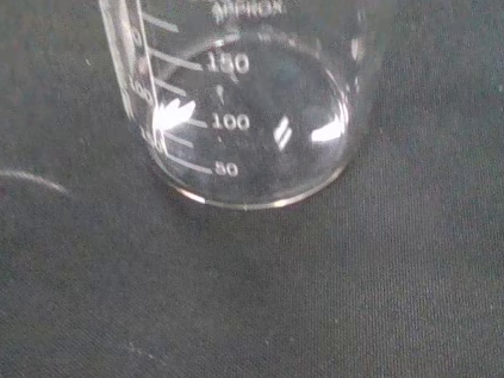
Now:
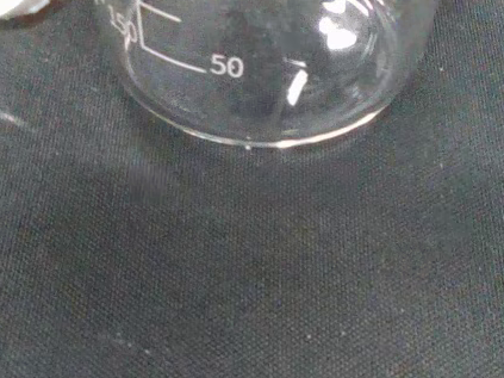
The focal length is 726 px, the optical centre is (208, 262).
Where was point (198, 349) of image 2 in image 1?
[187, 353]
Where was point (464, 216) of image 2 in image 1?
[389, 248]
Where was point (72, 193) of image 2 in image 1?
[99, 241]
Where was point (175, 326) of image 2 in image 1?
[171, 337]
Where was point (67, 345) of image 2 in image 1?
[96, 352]
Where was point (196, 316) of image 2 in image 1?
[186, 329]
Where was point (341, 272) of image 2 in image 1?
[293, 294]
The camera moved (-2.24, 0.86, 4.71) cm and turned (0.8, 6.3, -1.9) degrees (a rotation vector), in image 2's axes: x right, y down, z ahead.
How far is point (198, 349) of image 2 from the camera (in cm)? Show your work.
Match in image 1: (187, 353)
Lens distortion: small
Without the rotation = (187, 353) rotated by (-0.8, -6.3, 1.9) degrees = (103, 362)
Shift in x = 103 - 198 = -95 px
Pixels from centre = 103 - 208 = -105 px
Depth = (focal length · move right - pixels from centre · move ahead) / shift = (726 · (-2.24) - (-105) · 4.71) / (-95) = (-1626.24 - (-494.55)) / (-95) = -1131.69 / (-95) = 11.9 cm
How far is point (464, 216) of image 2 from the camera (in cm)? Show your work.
Match in image 1: (389, 248)
Lens distortion: small
Without the rotation = (389, 248) rotated by (-0.8, -6.3, 1.9) degrees = (306, 263)
Shift in x = 306 - 464 = -158 px
Pixels from centre = 306 - 208 = 98 px
Depth = (focal length · move right - pixels from centre · move ahead) / shift = (726 · (-2.24) - 98 · 4.71) / (-158) = (-1626.24 - 461.58) / (-158) = -2087.82 / (-158) = 13.2 cm
